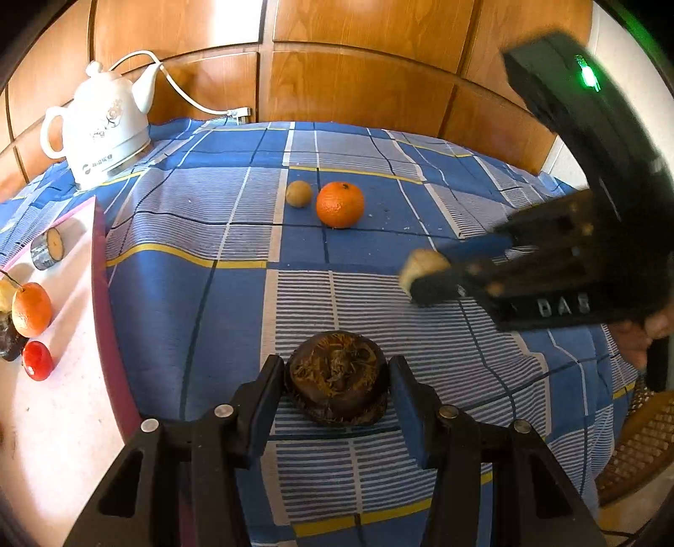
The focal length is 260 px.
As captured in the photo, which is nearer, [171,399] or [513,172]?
[171,399]

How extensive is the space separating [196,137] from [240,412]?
0.419 metres

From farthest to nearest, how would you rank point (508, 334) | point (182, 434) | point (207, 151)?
point (207, 151), point (508, 334), point (182, 434)

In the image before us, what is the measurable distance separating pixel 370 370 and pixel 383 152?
343 mm

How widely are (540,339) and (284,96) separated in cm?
53.1

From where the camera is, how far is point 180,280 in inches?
5.57

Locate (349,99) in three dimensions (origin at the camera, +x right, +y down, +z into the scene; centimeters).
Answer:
(2.8, -37.5, 39.7)

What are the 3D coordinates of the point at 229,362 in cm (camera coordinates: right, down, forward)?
(-5.4, 3.5, 12.2)

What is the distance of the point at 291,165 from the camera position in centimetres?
27.1

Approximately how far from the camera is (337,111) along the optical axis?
41.4cm

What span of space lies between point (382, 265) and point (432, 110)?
0.466 metres

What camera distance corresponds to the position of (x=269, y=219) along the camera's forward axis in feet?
0.668

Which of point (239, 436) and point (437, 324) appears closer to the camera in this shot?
point (239, 436)

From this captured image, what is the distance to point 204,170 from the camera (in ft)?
0.800

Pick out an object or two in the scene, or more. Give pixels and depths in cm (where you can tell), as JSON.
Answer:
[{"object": "blue checked cloth", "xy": [202, 320], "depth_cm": 13.3}, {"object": "tray", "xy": [63, 421]}, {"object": "brown fruit", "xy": [337, 381], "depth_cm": 10.2}, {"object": "orange", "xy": [339, 204], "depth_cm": 18.8}]

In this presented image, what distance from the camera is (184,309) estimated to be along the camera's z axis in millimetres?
130

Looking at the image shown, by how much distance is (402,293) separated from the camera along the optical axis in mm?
174

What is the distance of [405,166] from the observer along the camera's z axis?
12.39 inches
